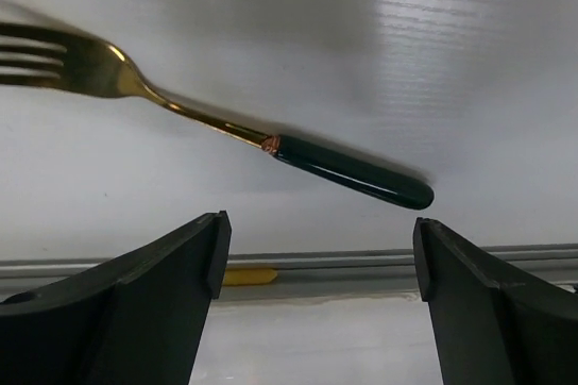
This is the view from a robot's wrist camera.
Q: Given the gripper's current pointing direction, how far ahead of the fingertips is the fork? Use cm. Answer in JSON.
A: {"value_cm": 2.9}
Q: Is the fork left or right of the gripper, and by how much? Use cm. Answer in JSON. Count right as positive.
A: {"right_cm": -7.6}
